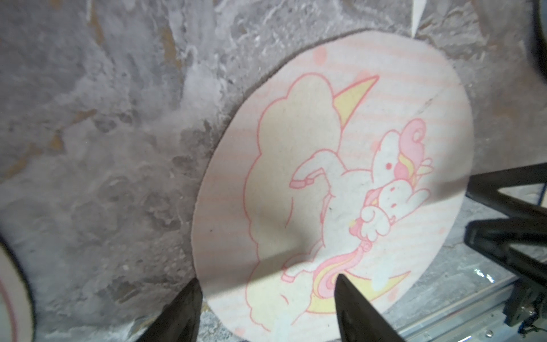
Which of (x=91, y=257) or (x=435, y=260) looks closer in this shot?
(x=91, y=257)

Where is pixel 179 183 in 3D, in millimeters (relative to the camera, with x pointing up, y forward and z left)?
(-4, 76, 36)

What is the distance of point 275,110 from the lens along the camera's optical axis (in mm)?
77

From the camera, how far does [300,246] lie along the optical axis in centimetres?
10.3

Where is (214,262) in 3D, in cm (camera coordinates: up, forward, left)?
(-4.0, 9.2, 2.6)

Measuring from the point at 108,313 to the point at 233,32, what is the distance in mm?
120

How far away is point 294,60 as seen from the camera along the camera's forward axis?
7.4cm

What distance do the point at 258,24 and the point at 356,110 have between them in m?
0.053

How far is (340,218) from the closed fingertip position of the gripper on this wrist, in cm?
4.8

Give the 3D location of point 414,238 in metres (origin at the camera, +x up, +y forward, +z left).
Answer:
(-0.042, 0.131, -0.099)

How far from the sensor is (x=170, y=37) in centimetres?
6.1

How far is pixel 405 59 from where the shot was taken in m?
0.087

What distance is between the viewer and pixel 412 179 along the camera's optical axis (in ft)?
0.366

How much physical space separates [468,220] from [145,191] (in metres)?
0.213

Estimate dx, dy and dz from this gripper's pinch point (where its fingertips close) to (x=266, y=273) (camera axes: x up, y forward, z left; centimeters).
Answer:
(0.0, 0.7, 0.2)

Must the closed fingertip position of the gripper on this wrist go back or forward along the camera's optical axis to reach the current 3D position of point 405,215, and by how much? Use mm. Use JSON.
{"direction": "forward", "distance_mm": 25}

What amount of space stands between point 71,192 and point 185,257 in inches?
1.85

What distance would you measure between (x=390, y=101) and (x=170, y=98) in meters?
0.095

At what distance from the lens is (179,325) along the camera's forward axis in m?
0.070

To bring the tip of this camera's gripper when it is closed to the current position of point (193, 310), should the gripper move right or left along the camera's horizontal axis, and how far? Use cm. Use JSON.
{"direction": "left", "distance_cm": 3.3}

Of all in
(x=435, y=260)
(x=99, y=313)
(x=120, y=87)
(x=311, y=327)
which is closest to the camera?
(x=120, y=87)

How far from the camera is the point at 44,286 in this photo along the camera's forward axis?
0.073 m

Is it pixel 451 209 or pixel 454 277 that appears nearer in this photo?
pixel 451 209

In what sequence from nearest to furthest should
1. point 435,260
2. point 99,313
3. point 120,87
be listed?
1. point 120,87
2. point 99,313
3. point 435,260

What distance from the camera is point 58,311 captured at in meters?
0.078

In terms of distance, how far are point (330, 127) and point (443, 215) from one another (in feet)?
0.369

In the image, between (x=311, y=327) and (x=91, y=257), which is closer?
(x=91, y=257)
